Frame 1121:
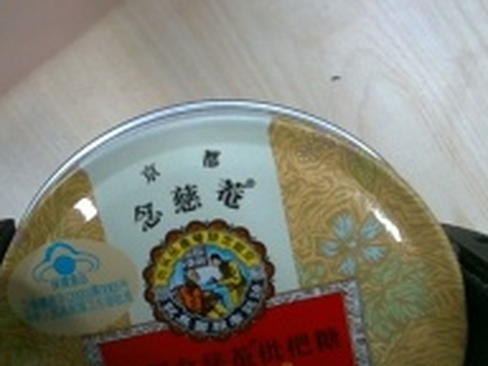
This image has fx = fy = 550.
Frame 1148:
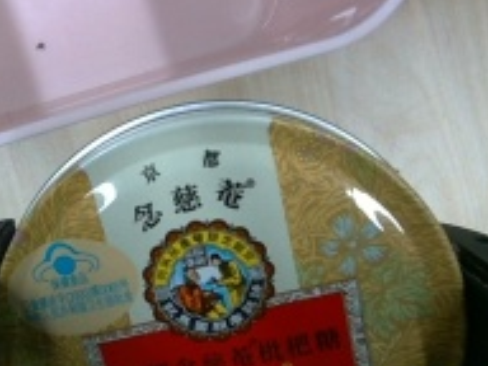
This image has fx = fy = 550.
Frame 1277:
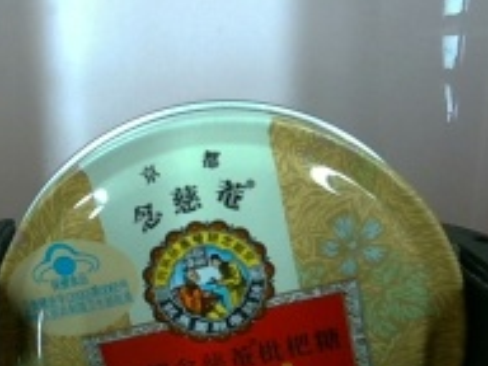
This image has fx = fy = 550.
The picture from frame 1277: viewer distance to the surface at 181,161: 6.4 centimetres.
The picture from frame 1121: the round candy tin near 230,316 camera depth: 7.1 centimetres.
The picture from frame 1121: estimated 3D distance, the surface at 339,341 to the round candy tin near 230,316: 1.5 centimetres.
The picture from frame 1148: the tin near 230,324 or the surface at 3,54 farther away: The surface at 3,54.
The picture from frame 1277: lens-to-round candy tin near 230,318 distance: 6.8 centimetres.
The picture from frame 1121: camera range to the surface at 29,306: 6.8 centimetres.
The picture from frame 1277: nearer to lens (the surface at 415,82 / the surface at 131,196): The surface at 131,196.
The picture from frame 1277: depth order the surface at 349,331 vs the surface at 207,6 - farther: The surface at 207,6.
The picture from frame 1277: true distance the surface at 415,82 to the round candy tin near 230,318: 8.6 centimetres.
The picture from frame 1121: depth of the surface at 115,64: 21.8 centimetres.
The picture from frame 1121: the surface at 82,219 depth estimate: 6.7 centimetres.
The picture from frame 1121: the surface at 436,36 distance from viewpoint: 23.6 centimetres.
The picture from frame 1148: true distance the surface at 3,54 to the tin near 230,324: 20.0 centimetres.
